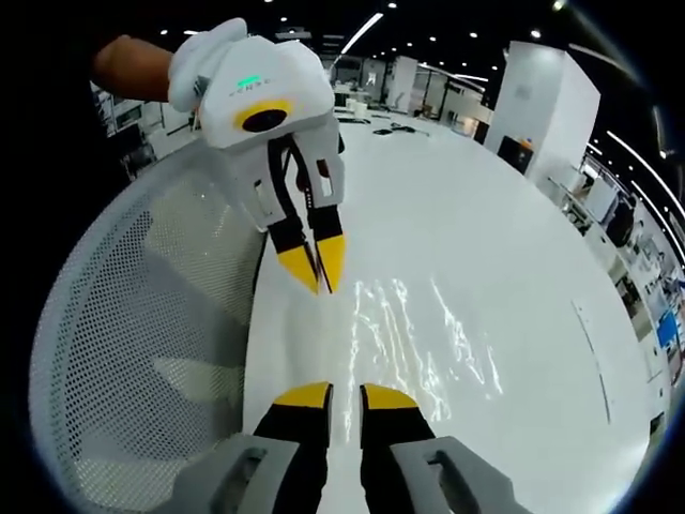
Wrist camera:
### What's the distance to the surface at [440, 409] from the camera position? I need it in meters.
I'd estimate 0.182 m.

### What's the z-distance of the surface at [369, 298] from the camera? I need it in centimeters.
26.1 cm.

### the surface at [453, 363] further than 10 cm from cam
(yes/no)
yes

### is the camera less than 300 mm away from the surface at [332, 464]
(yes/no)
yes

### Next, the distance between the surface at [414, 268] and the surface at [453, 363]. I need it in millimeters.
It's about 139 mm.

